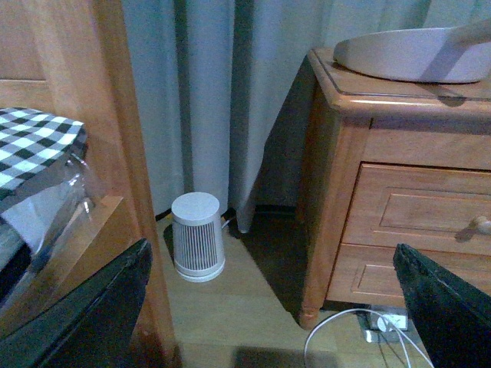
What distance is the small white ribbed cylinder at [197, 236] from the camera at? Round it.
roughly 72 cm

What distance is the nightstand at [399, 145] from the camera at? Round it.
roughly 39 cm

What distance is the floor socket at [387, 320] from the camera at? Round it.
roughly 65 cm

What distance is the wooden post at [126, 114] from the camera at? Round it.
roughly 33 cm

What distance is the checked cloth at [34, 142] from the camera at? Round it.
roughly 26 cm

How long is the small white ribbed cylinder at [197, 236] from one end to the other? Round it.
roughly 23 cm

